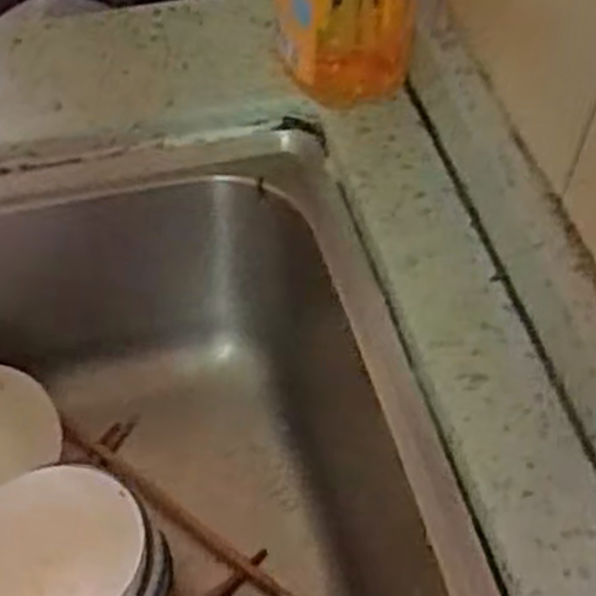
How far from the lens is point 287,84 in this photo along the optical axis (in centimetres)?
62.9

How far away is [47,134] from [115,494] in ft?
0.732

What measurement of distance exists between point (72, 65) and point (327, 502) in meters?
0.338

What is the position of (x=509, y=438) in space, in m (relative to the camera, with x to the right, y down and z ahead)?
(0.102, 0.068, 0.491)

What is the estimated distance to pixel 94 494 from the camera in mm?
599

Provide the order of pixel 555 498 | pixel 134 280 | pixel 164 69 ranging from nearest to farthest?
pixel 555 498 → pixel 164 69 → pixel 134 280

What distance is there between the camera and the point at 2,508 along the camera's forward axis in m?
0.594

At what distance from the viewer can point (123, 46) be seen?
2.165 feet

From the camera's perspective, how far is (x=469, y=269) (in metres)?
0.551

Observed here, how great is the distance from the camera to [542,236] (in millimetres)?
509

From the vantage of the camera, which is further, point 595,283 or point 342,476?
point 342,476

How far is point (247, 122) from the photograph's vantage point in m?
0.638

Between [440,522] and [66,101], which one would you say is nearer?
[440,522]

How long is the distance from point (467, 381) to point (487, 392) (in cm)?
1.1

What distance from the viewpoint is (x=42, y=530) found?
1.945 feet

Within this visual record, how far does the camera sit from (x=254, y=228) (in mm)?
680

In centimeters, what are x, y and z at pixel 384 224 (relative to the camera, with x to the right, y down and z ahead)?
(4.8, -4.1, 57.2)

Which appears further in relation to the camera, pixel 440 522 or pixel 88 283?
pixel 88 283

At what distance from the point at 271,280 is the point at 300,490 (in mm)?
152

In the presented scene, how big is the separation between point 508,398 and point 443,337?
0.046 metres

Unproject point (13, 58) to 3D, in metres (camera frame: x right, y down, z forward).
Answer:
(-0.185, -0.156, 0.648)

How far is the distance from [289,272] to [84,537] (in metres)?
0.240

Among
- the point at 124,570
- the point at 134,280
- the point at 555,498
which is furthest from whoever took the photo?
the point at 134,280
